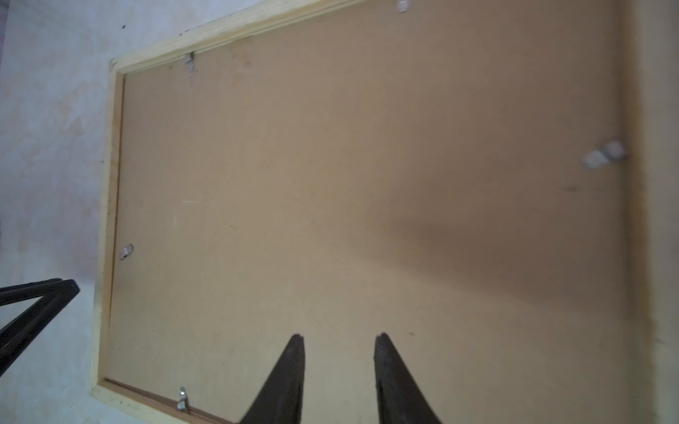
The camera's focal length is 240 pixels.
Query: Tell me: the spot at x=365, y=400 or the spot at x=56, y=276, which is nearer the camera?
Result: The spot at x=365, y=400.
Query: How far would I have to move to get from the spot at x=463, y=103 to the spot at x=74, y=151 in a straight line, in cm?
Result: 45.9 cm.
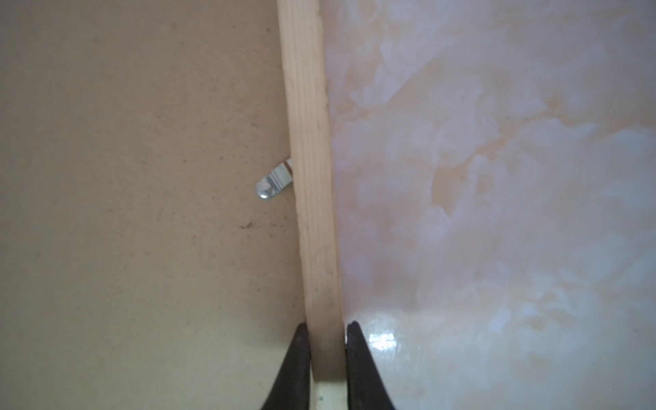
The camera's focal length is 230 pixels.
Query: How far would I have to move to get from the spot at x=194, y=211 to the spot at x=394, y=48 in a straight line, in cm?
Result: 10.7 cm.
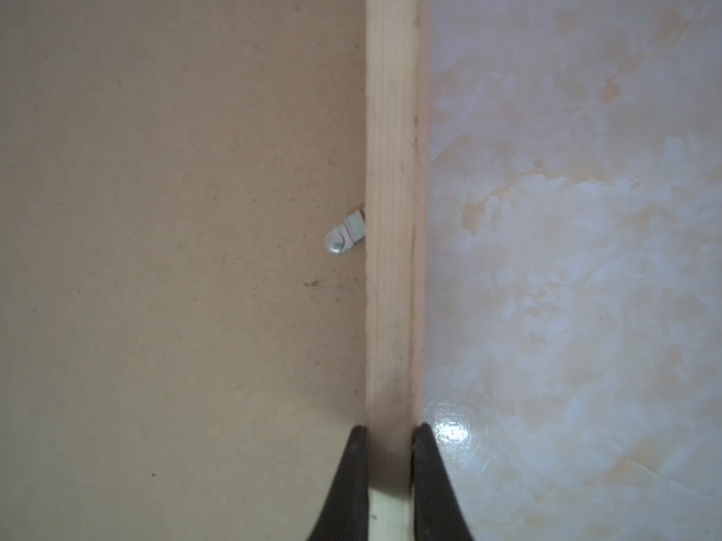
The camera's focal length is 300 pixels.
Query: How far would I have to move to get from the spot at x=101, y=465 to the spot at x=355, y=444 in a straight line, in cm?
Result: 15.8 cm.
